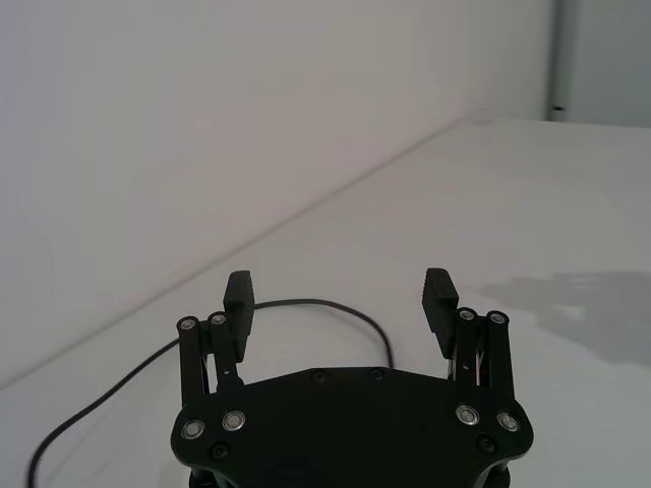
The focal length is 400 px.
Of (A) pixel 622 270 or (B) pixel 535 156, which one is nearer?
(A) pixel 622 270

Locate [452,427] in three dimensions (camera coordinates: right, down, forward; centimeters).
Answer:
(3.1, 4.5, 9.8)

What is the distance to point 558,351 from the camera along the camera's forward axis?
28.4 cm

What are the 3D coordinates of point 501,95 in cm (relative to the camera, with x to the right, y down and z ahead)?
(38.3, -32.6, 85.9)

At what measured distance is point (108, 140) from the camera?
0.349m

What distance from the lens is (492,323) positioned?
0.466ft

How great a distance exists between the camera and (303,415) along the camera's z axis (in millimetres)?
102

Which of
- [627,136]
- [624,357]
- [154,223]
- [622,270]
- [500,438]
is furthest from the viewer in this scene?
[627,136]

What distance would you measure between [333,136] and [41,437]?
1.492ft

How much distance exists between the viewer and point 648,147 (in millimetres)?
518

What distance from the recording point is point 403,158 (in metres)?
0.671

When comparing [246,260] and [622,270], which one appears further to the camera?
[246,260]

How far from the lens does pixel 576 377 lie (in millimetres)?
263

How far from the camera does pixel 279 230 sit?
532mm

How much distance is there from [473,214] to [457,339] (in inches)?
14.20

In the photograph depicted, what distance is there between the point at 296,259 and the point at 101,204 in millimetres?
208

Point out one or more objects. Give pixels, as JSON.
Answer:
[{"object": "cable", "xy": [306, 301]}]

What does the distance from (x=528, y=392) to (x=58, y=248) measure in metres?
0.387
